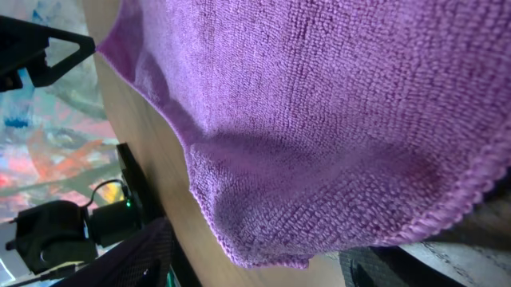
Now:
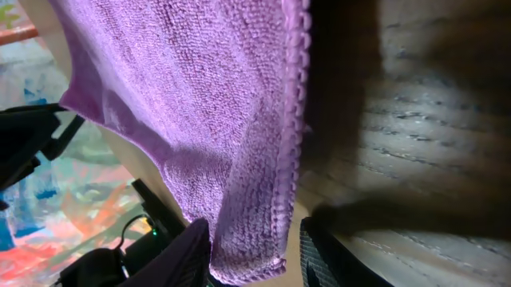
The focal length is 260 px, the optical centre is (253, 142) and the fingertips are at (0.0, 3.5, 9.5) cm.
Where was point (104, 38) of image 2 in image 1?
[182, 7]
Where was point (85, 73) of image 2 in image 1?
[130, 26]
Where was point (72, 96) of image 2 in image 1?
[110, 45]
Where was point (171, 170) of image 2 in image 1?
[198, 155]
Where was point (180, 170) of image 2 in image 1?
[210, 160]
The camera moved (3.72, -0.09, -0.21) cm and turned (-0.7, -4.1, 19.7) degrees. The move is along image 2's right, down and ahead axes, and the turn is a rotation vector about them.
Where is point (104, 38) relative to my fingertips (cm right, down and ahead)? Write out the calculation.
In image 1: (182, 7)
Lens distortion: small
Corrected for the turn = (182, 7) rotated by (0.7, 4.1, -19.7) degrees = (160, 34)
Disparity in x = 160 - 104 = 56 px
Pixels from centre = 160 - 253 = -93 px
Depth = (focal length × move right - pixels from centre × move ahead) / disparity = (260 × 3.72 - (-93) × (-0.21)) / 56 = (967.2 - 19.53) / 56 = 947.67 / 56 = 16.9 cm
Right of the camera = (x - centre x) × depth / focal length = (104 - 253) × 16.9 / 260 = -9.7 cm
Down from the camera = (y - centre y) × depth / focal length = (38 - 142) × 16.9 / 260 = -6.8 cm
From the fingertips = (right, down, depth) - fingertips = (-9.7, -6.8, 16.9) - (0.0, 3.5, 9.5) = (-9.7, -10.3, 7.4) cm
Is that point where the fingertips would close? no
